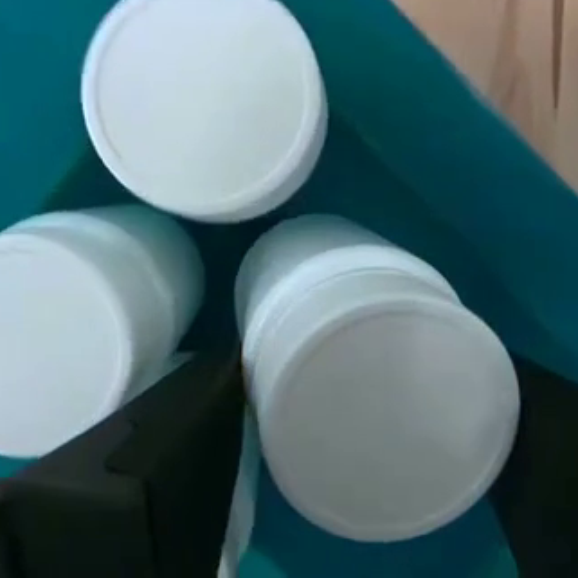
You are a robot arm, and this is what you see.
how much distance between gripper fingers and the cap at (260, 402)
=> around 0.034 m
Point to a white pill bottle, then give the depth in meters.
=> (379, 393), 0.078 m
